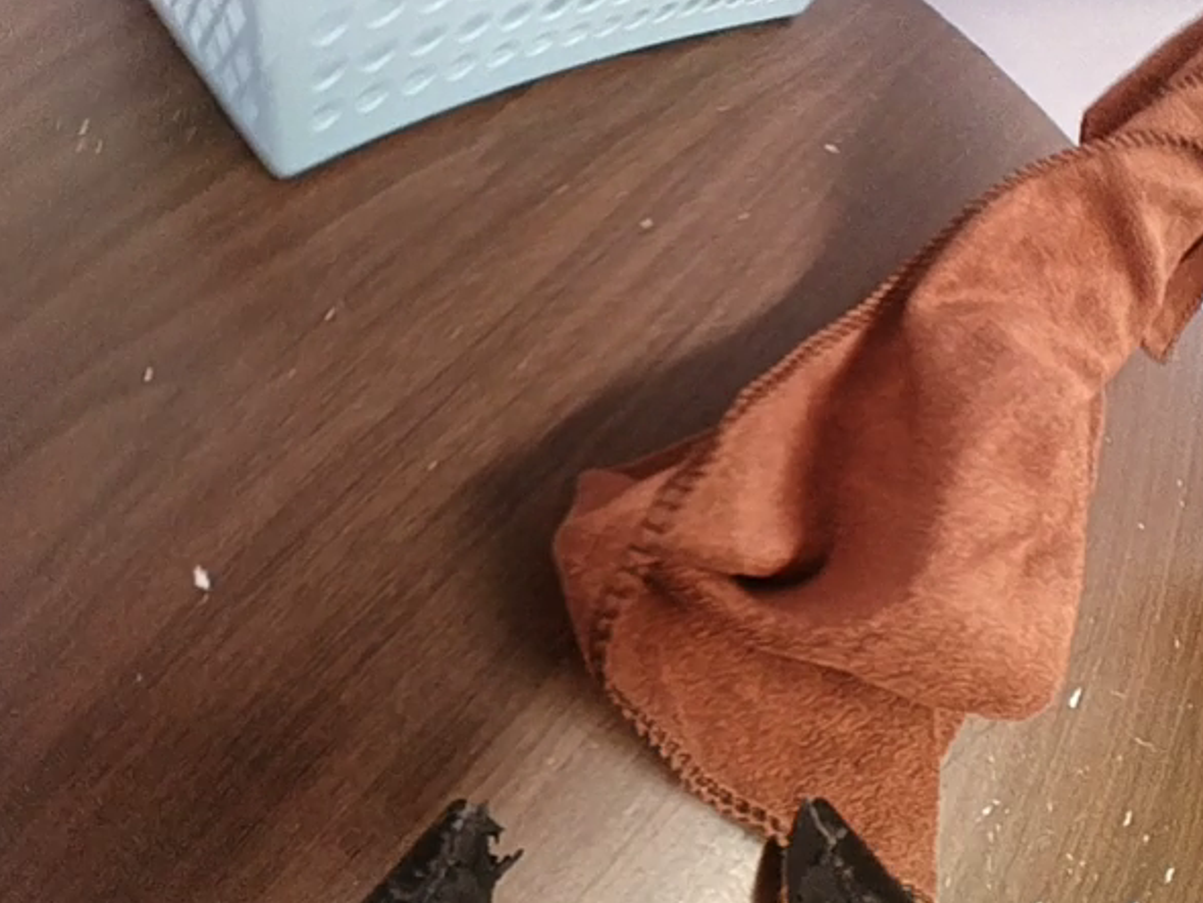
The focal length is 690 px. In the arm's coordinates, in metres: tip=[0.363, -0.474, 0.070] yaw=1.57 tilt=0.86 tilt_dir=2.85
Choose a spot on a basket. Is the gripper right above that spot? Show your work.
Basket: pixel (321, 62)
Spot straight below the gripper: (557, 805)
Error right in the picture ≈ -0.080 m
Error up in the picture ≈ 0.156 m
Picture right, in the arm's axes = (cos(yaw), sin(yaw)) = (cos(1.57), sin(1.57)) = (0.001, 1.000)
Picture up, in the arm's axes = (-sin(yaw), cos(yaw)) = (-1.000, 0.001)
Move = error right × picture right + error up × picture up = -0.080 × (0.001, 1.000) + 0.156 × (-1.000, 0.001) = (-0.156, -0.080) m
Goal = tip + move = (0.363, -0.474) + (-0.156, -0.080) = (0.207, -0.554) m
Length of the move = √((-0.156)² + (-0.080)²) = 0.175 m
Lined up (within 0.02 m)? 0.175 ≥ 0.02, so no
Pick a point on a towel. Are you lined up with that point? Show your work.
Towel: pixel (843, 573)
Spot straight below the gripper: (557, 805)
Error right in the picture ≈ 0.059 m
Error up in the picture ≈ 0.053 m
Picture right, in the arm's axes = (cos(yaw), sin(yaw)) = (cos(1.57), sin(1.57)) = (0.001, 1.000)
Picture up, in the arm's axes = (-sin(yaw), cos(yaw)) = (-1.000, 0.001)
Move = error right × picture right + error up × picture up = 0.059 × (0.001, 1.000) + 0.053 × (-1.000, 0.001) = (-0.053, 0.059) m
Goal = tip + move = (0.363, -0.474) + (-0.053, 0.059) = (0.310, -0.415) m
Length of the move = √((-0.053)² + 0.059²) = 0.079 m
Lined up (within 0.02 m)? 0.079 ≥ 0.02, so no
